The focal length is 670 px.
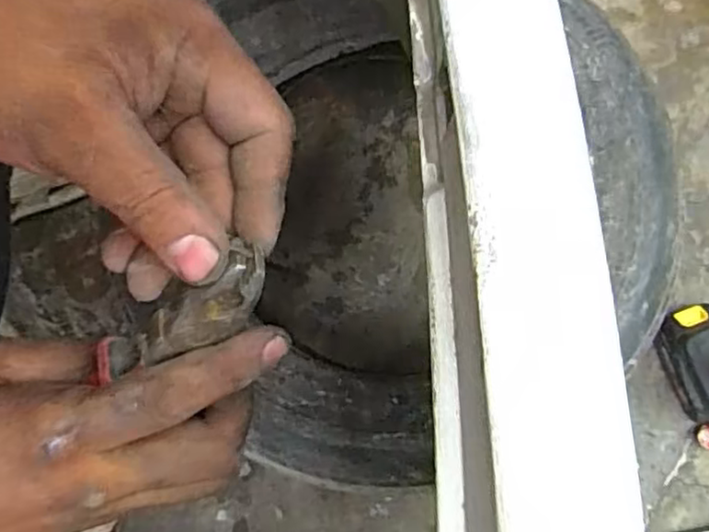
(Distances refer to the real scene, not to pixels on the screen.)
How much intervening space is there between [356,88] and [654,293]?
423mm

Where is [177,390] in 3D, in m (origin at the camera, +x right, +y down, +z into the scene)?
(-0.066, 0.047, 0.263)

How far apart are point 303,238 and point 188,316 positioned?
0.519m

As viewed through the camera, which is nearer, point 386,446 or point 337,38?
point 386,446

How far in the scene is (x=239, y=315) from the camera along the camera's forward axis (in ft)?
0.856

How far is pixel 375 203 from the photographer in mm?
773

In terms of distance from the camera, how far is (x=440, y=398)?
158mm

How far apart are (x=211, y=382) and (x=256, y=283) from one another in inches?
1.91

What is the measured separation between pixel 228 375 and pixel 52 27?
5.34 inches

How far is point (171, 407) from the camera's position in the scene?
26.3 centimetres

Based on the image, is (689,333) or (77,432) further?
(689,333)

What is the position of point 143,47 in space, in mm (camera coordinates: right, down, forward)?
(-66, -69, 215)

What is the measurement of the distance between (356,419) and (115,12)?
0.410 meters

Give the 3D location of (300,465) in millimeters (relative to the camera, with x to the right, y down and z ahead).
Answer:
(-43, 161, 557)

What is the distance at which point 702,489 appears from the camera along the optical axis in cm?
69.1

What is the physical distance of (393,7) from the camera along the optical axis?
2.201 feet

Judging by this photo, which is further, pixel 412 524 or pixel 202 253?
pixel 412 524

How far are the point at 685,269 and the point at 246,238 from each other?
0.646 meters

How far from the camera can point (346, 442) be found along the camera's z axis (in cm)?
54.7

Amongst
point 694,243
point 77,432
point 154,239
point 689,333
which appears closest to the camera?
point 154,239

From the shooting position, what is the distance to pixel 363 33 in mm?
693

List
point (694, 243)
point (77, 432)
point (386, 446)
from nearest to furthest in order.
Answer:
point (77, 432) → point (386, 446) → point (694, 243)

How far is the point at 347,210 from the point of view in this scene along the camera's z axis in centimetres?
77.2
